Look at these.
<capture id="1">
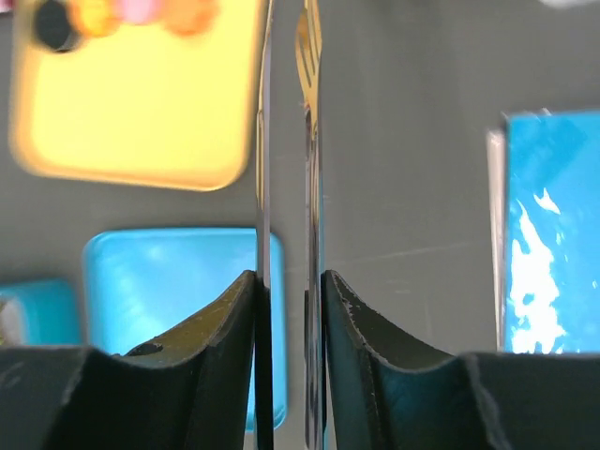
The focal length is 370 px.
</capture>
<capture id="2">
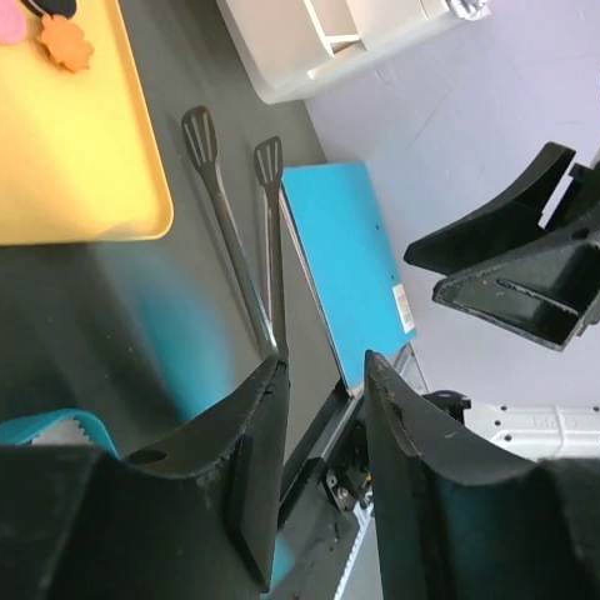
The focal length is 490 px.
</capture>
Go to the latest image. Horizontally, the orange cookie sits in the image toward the left.
